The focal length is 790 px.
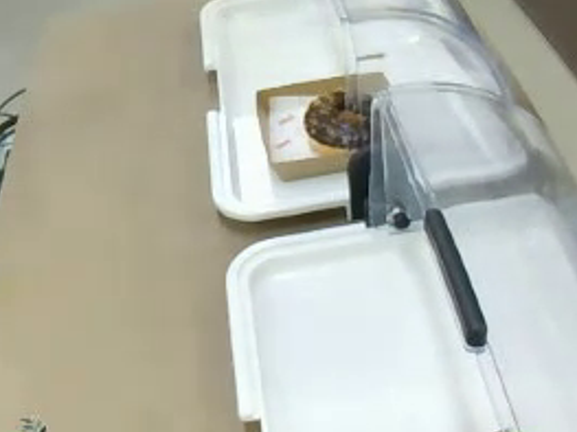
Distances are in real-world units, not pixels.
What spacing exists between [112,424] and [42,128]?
17.82 inches

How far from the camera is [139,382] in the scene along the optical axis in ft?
2.066

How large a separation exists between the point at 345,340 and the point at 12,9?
3.013 m

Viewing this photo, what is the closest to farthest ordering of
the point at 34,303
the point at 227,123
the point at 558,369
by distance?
1. the point at 558,369
2. the point at 34,303
3. the point at 227,123

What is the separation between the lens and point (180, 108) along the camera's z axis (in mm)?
915

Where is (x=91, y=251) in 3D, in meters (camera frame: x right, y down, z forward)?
(-0.191, 0.034, 0.754)

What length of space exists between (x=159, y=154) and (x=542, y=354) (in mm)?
463

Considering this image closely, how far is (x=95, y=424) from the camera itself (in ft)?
1.974

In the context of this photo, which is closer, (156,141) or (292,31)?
(156,141)

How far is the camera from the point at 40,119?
0.944 metres

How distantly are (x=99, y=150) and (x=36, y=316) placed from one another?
24.4 cm

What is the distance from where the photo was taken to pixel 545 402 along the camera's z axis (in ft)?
1.824

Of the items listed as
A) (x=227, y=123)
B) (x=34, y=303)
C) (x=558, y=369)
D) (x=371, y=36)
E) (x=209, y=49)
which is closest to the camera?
(x=558, y=369)

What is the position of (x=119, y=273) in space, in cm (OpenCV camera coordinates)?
(-15.7, 5.3, 72.8)

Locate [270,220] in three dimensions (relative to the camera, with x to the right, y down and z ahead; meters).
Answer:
(-0.016, 0.004, 0.750)

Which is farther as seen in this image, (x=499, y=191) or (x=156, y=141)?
(x=156, y=141)

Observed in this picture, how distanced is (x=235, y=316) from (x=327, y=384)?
0.095 m

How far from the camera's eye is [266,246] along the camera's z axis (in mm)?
686

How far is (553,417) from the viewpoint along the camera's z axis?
0.546 m

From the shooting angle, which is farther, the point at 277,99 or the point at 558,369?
the point at 277,99

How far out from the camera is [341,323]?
638mm

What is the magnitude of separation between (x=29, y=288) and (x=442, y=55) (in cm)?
43.3

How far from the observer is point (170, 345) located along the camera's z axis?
654 mm
